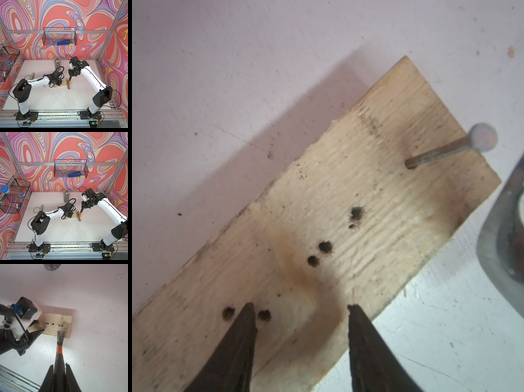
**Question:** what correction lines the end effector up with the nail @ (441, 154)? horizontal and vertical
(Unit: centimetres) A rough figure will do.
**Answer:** 6 centimeters right; 6 centimeters up

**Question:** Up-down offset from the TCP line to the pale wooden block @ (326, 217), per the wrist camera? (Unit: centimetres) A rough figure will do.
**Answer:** 3 centimeters up

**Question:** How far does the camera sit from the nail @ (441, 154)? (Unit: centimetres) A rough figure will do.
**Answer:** 10 centimeters

